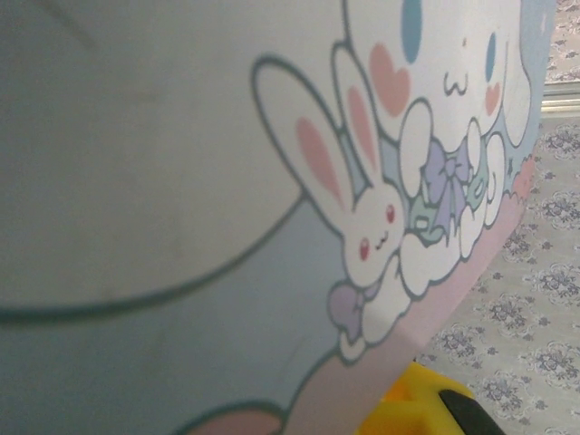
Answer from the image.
what's the real distance the spot at pixel <532, 300> to the spot at pixel <564, 410>
A) 26.1 centimeters
B) 14.9 centimeters
C) 8.5 centimeters
D) 45.9 centimeters
Answer: B)
depth of the spot at pixel <553, 282>
A) 12.8 centimeters
B) 26.1 centimeters
C) 53.0 centimeters
Answer: C)
So how far away from us is the spot at pixel <519, 258> in this picture?
A) 55.6 centimeters
B) 32.2 centimeters
Answer: A)
Looking at this photo, what's the depth of the spot at pixel <561, 329>?
A) 77.3 centimeters
B) 51.0 centimeters
Answer: B)
How far from the camera would you say the spot at pixel <560, 124> is?
A) 192.6 centimeters
B) 58.1 centimeters
C) 31.9 centimeters
D) 105.8 centimeters
Answer: B)
How far is the spot at pixel <519, 258> to the spot at pixel <561, 329>?
A) 11.2 centimeters
B) 37.9 centimeters
C) 20.6 centimeters
D) 6.1 centimeters
Answer: A)
